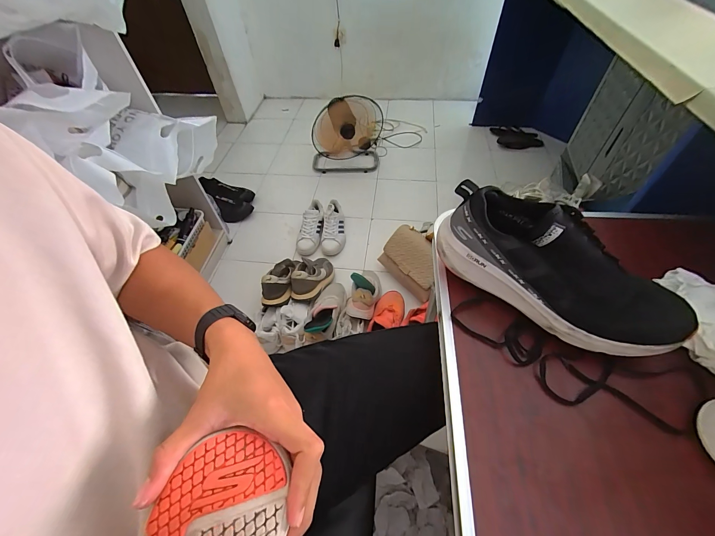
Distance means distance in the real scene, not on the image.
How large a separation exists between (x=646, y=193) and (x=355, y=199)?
112.7 centimetres

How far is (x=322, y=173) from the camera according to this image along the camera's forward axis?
1.541 meters

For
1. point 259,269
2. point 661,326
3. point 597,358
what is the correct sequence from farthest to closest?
point 259,269 → point 597,358 → point 661,326

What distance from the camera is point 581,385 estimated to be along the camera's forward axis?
33.7cm

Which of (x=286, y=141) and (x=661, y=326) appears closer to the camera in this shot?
(x=661, y=326)

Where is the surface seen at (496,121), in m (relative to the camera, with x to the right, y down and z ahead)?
(0.780, -0.820, 1.706)

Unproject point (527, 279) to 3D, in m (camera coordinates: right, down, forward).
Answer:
(0.194, 0.013, 0.347)

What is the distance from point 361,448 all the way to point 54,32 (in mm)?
1083

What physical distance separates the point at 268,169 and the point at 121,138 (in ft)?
2.944

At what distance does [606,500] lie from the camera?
280 mm

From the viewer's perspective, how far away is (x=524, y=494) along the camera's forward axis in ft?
0.908

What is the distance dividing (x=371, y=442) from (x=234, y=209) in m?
1.187

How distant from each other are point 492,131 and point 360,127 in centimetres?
75.5

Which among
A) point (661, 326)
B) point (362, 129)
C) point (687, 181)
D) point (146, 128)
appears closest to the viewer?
point (661, 326)

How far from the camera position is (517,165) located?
1.682 meters

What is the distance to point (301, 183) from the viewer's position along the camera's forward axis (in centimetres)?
153.5

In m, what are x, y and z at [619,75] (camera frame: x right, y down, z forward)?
(0.657, -0.483, 0.764)

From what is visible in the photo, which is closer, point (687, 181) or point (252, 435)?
point (252, 435)

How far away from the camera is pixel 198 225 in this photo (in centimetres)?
109.1

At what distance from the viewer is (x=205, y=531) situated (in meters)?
0.201

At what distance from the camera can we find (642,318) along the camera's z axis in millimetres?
319

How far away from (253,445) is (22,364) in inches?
6.29

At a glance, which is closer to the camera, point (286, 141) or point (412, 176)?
point (412, 176)
